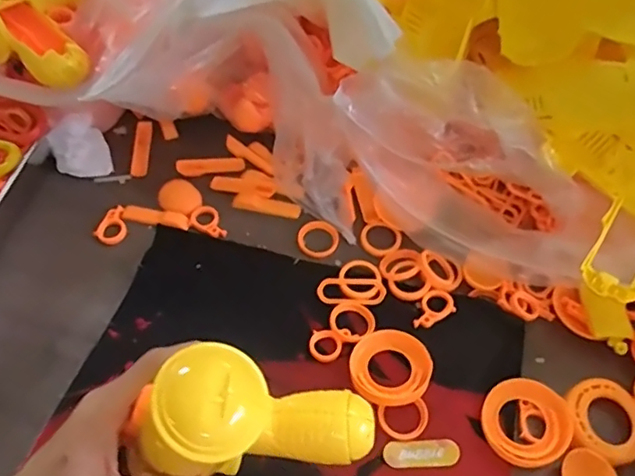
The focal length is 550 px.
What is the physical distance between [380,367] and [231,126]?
276 millimetres

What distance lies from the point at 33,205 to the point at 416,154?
34.7 cm

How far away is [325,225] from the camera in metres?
0.487

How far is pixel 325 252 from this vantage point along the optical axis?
47.2 centimetres

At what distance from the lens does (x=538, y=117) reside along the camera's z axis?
434mm

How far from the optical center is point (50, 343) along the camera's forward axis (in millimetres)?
426

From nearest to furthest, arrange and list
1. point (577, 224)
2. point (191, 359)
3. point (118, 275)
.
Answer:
1. point (191, 359)
2. point (577, 224)
3. point (118, 275)

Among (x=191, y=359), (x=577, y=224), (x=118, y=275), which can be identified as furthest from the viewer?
(x=118, y=275)

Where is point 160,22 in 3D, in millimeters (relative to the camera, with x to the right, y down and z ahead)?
(-121, -166, 425)

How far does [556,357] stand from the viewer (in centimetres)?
42.1

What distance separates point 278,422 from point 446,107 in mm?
256

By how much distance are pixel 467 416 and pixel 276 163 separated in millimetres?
263

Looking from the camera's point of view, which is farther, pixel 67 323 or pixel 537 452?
pixel 67 323

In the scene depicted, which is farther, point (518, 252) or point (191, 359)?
point (518, 252)

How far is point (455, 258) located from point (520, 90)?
0.141 meters

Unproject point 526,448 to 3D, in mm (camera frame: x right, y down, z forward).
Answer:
(143, 144, 378)

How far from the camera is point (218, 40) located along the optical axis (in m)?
0.439

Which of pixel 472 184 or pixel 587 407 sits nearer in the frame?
pixel 587 407

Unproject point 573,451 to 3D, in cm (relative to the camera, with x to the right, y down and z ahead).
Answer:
(17.2, 14.3, 37.0)

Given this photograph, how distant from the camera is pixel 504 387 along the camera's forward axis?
39.4cm

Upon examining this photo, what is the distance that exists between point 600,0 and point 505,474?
340 mm

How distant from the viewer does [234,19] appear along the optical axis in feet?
1.401

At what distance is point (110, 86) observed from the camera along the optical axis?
43.0cm
